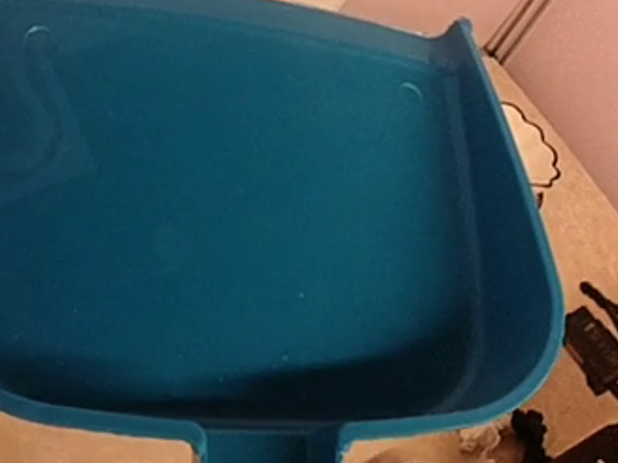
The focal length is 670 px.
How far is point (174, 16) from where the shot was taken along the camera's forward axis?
145mm

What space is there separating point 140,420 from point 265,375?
0.125 feet

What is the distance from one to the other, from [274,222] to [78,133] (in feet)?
0.142

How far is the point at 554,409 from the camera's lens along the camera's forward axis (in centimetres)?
53.4

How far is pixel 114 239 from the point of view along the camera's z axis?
0.121m

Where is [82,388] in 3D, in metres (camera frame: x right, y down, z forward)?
(-0.039, 0.027, 0.109)

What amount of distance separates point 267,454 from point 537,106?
3.237ft

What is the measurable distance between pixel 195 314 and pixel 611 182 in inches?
35.69

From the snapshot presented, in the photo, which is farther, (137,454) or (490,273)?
(137,454)

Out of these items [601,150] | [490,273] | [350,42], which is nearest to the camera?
[490,273]

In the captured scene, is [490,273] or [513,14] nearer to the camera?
[490,273]

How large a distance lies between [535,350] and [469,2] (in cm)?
85.5

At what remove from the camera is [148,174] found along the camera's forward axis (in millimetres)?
128

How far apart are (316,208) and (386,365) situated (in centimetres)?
3.5

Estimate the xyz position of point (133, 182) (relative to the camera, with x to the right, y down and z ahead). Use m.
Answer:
(-0.034, -0.010, 0.126)

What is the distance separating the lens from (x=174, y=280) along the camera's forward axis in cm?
12.2

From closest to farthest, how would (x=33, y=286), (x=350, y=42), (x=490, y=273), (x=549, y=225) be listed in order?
(x=33, y=286) → (x=490, y=273) → (x=350, y=42) → (x=549, y=225)

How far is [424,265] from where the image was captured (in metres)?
0.139

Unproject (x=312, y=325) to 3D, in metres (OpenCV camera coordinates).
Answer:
(0.001, 0.018, 0.126)

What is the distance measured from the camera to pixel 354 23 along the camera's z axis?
161mm

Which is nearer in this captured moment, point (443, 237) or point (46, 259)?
point (46, 259)

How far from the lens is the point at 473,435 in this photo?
1.553ft

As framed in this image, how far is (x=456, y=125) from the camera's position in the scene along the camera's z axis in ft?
0.517
